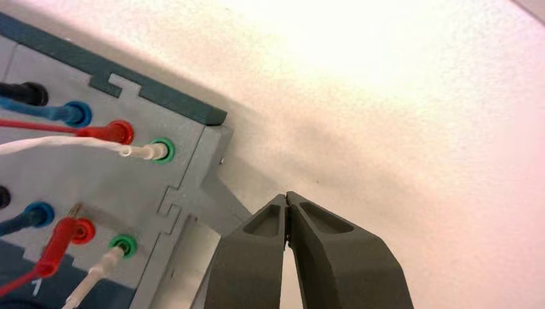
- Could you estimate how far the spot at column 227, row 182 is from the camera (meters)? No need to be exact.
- The camera is 0.24m from the spot at column 227, row 182.
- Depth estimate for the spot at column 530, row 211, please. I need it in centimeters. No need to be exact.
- I'd say 25cm.
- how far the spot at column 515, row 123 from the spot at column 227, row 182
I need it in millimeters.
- Roughly 261mm in a straight line.
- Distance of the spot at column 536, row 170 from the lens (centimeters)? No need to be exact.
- Depth: 25cm.
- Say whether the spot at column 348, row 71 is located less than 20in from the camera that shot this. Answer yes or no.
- yes
